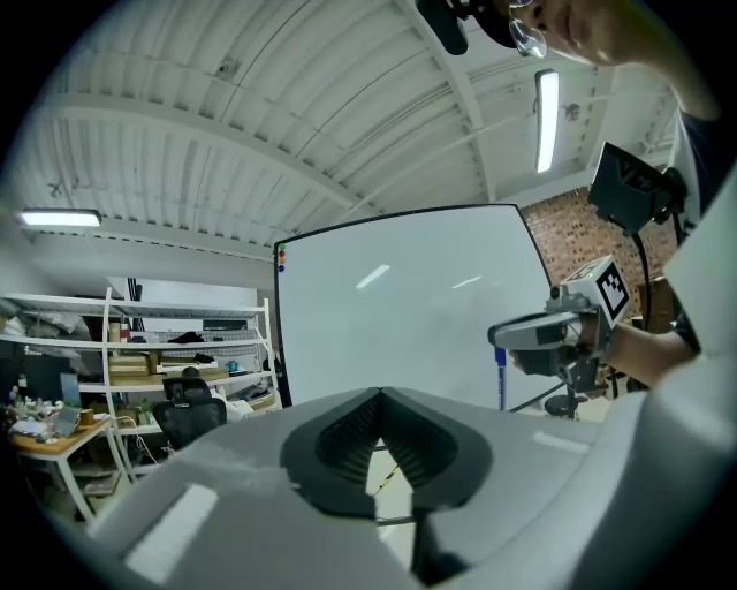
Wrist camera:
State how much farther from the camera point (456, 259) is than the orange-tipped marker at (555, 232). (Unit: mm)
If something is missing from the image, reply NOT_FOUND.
NOT_FOUND
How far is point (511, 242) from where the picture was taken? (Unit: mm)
about 617 millimetres
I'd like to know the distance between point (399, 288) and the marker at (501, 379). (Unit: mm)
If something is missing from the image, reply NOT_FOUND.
about 449 millimetres
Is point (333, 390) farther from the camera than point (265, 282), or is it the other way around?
point (265, 282)
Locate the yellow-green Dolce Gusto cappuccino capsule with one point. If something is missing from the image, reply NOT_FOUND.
NOT_FOUND
